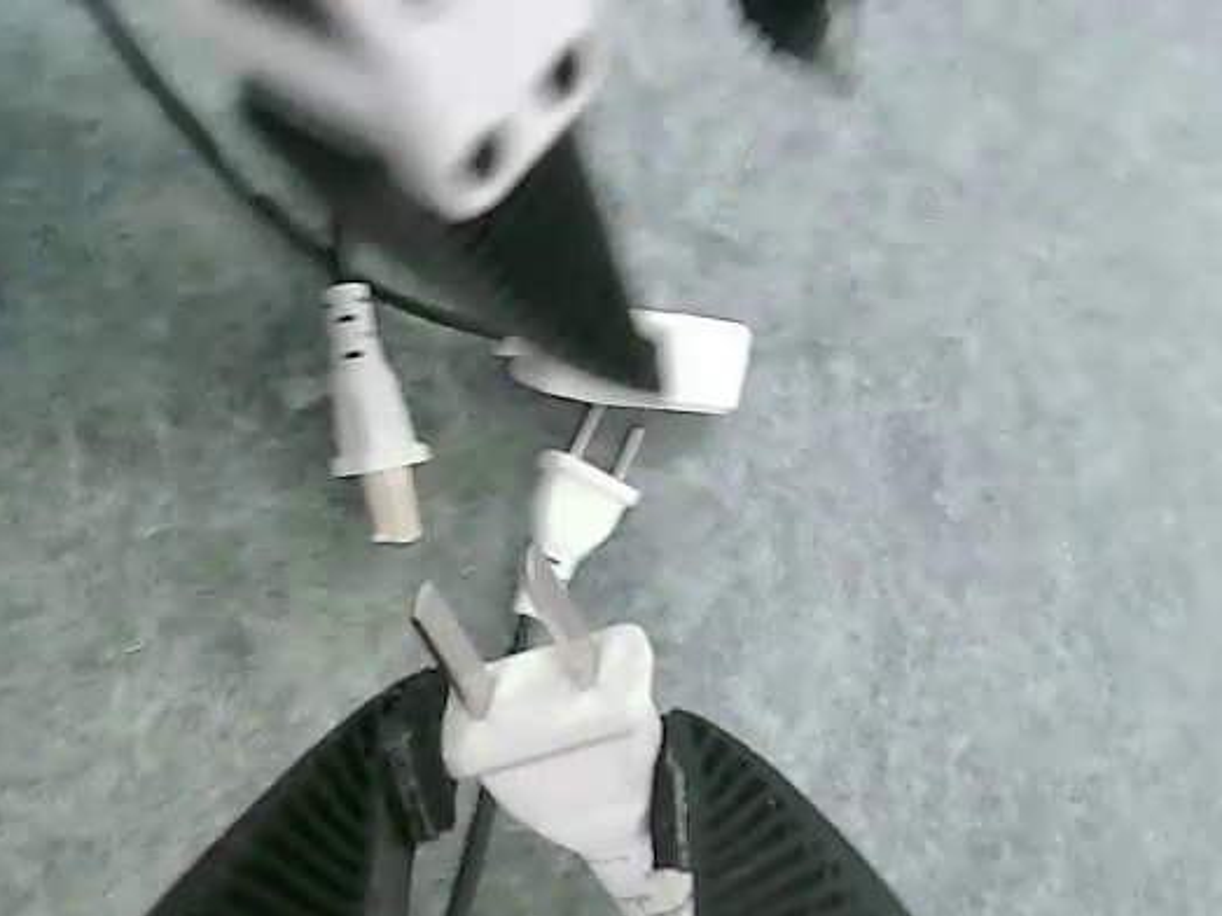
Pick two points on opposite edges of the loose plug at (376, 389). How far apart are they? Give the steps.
Actual span ~ 5.5 cm
Endpoints: (372, 294), (383, 539)
Span in pixels = sqrt((383 - 372)**2 + (539 - 294)**2) = 245 px
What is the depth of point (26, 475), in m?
0.20
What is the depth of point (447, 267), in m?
0.11
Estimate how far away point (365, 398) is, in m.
0.21
